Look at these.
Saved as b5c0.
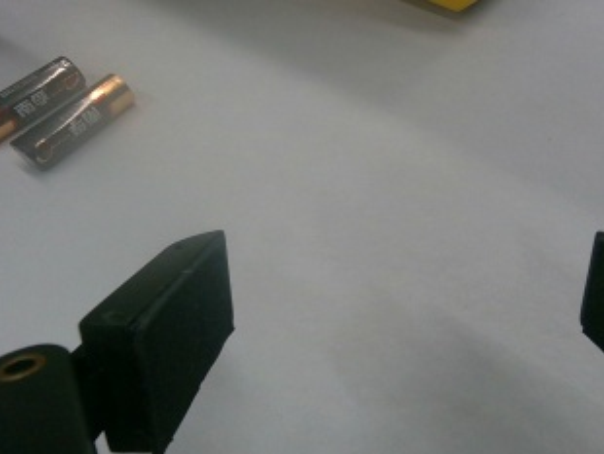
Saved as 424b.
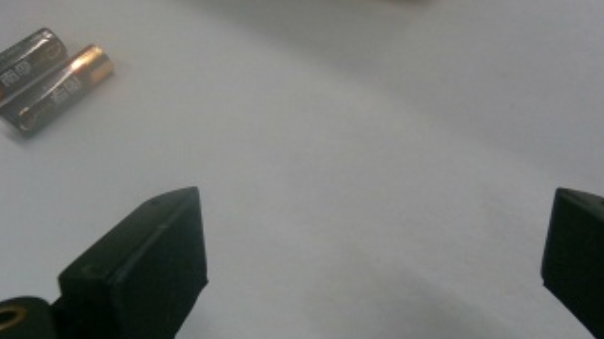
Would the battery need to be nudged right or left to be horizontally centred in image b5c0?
right
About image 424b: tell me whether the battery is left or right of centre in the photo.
left
